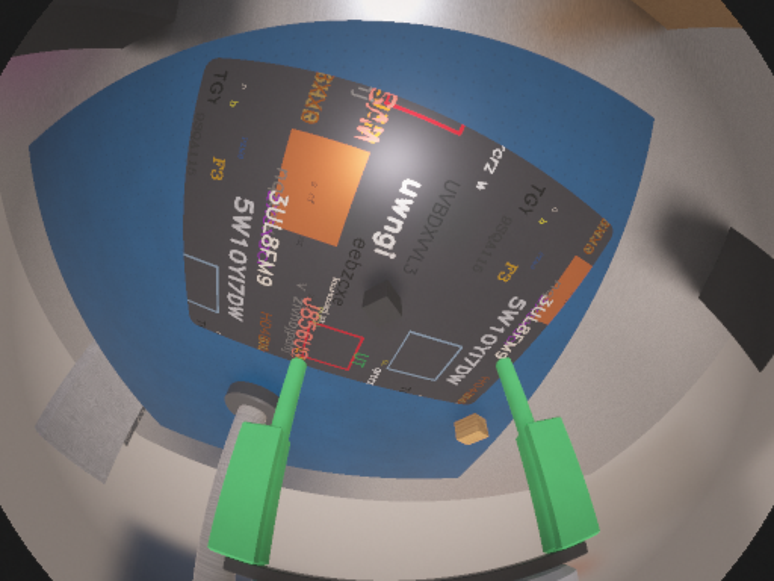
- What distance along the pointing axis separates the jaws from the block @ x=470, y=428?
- 7.2 cm
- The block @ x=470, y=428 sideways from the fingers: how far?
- 10.4 cm right
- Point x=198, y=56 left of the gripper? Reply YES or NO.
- YES
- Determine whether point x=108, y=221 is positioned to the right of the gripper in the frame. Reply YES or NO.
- NO
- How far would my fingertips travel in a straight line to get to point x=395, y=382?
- 16.6 cm
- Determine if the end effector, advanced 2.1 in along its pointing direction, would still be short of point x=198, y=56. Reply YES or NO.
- YES
